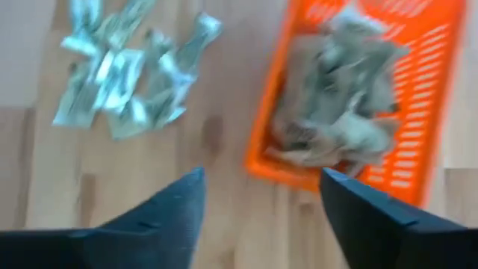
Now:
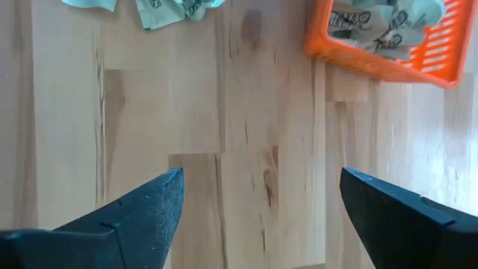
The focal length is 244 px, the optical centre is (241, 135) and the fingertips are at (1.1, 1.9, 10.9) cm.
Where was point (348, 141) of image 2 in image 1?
[316, 246]
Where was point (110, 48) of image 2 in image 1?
[88, 156]
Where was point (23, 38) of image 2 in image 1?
[26, 152]
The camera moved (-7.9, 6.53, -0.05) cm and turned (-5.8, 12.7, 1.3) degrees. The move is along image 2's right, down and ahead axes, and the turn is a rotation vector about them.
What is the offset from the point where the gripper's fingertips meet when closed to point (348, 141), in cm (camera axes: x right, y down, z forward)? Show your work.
Same point in image 1: (316, 246)
Lens distortion: small
Corrected for the turn = (316, 246) rotated by (5.8, -12.7, -1.3) degrees = (260, 213)
Parallax in x = 260 - 348 = -88 px
Pixels from centre = 260 - 241 = 19 px
Depth = (focal length · move right - pixels from centre · move ahead) / parallax = (244 · (-7.9) - 19 · (-0.05)) / (-88) = (-1927.6 - (-0.95)) / (-88) = -1926.65 / (-88) = 21.9 cm
Right of the camera = (x - centre x) · depth / focal length = (348 - 241) · 21.9 / 244 = 9.6 cm
Down from the camera = (y - centre y) · depth / focal length = (141 - 135) · 21.9 / 244 = 0.5 cm
From the fingertips = (right, down, depth) - fingertips = (9.6, 0.5, 21.9) - (1.1, 1.9, 10.9) = (8.5, -1.4, 11.0) cm
If I closed now, would that point be between the fingertips? no
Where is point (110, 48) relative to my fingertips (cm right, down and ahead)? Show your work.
Same point in image 1: (88, 156)
Lens distortion: small
Corrected for the turn = (88, 156) rotated by (5.8, -12.7, -1.3) degrees = (0, 138)
Parallax in x = 0 - 110 = -110 px
Pixels from centre = 0 - 241 = -241 px
Depth = (focal length · move right - pixels from centre · move ahead) / parallax = (244 · (-7.9) - (-241) · (-0.05)) / (-110) = (-1927.6 - 12.05) / (-110) = -1939.65 / (-110) = 17.6 cm
Right of the camera ≈ -9.6 cm
Down from the camera ≈ -6.4 cm
From the fingertips = (right, down, depth) - fingertips = (-9.6, -6.4, 17.6) - (1.1, 1.9, 10.9) = (-10.7, -8.3, 6.7) cm
If I closed now, would that point be between the fingertips? no
